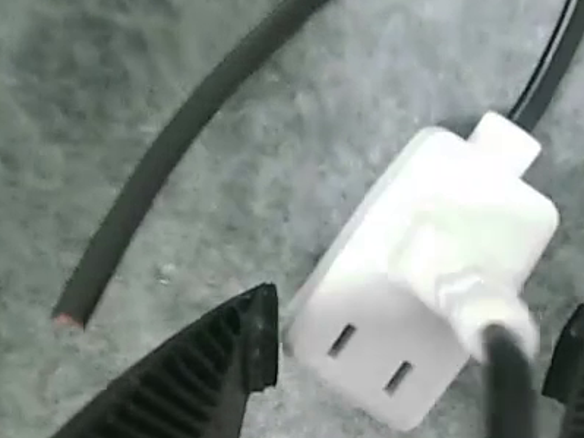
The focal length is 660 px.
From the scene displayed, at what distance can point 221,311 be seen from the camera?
11.9cm

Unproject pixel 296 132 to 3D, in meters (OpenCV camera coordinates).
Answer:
(0.001, -0.017, 0.130)

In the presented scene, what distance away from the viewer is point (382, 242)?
0.405 ft

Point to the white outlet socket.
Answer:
(420,248)

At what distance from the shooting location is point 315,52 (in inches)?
4.97

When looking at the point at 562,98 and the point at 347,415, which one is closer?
the point at 562,98

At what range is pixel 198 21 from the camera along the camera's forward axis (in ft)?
0.417

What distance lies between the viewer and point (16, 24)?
131 millimetres

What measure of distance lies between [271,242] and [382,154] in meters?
0.029

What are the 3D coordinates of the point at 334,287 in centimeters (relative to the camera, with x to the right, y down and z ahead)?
(0.8, 1.3, 12.6)

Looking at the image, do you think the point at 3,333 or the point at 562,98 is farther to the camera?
the point at 3,333

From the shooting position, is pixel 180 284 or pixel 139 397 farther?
pixel 180 284

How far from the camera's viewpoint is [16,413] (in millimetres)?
152

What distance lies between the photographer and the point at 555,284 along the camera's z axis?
5.23 inches

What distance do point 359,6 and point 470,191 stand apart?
0.040m

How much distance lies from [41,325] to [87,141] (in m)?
0.042

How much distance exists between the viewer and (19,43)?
0.433ft

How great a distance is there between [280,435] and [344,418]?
0.048 feet
